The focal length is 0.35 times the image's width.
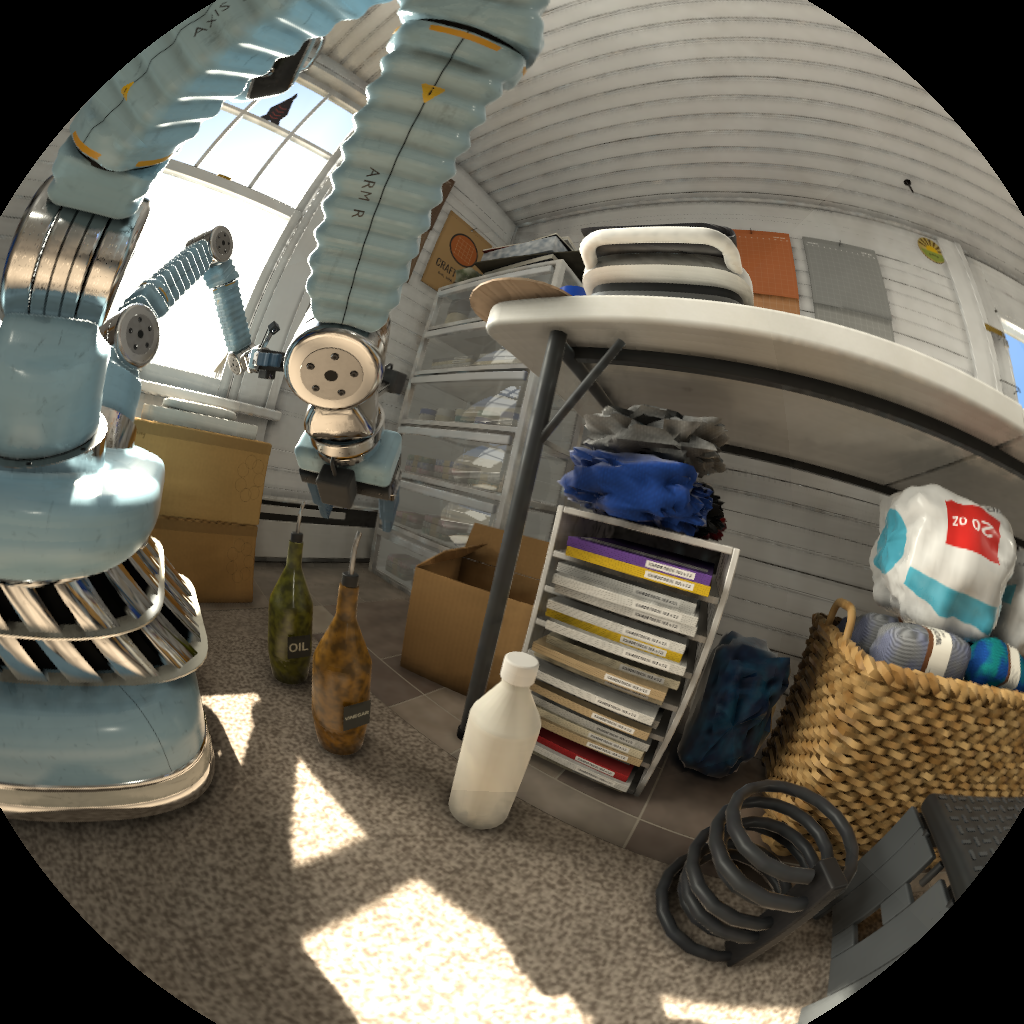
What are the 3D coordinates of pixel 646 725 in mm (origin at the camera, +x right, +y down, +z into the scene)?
(198, 315, 435)

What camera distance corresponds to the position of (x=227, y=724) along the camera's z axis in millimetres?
348

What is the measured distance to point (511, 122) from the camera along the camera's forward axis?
34.76 inches

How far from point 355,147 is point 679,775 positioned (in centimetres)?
85.4

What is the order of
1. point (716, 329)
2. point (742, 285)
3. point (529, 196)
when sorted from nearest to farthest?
1. point (716, 329)
2. point (742, 285)
3. point (529, 196)

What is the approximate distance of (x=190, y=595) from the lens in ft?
1.259

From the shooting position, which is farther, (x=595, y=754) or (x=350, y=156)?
(x=595, y=754)

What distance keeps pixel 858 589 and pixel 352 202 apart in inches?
54.35

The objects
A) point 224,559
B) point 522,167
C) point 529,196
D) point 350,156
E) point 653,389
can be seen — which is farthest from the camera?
point 529,196

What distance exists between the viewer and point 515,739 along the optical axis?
1.055ft

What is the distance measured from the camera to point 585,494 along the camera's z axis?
0.513 metres

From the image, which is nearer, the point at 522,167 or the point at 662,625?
the point at 662,625

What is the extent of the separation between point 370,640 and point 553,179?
2.086 m

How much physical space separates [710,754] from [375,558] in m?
1.283

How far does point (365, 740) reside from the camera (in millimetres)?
451

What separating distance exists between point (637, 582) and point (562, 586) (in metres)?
0.113

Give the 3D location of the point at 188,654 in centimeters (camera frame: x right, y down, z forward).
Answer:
(-36.9, 16.3, 26.4)

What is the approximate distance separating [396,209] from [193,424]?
2.709 ft

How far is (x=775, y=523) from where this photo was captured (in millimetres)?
921

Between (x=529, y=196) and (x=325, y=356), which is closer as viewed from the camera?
(x=325, y=356)

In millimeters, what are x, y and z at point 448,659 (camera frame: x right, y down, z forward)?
(-131, 304, 685)

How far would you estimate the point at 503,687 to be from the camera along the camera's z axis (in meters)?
0.349

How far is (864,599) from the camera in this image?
708 mm
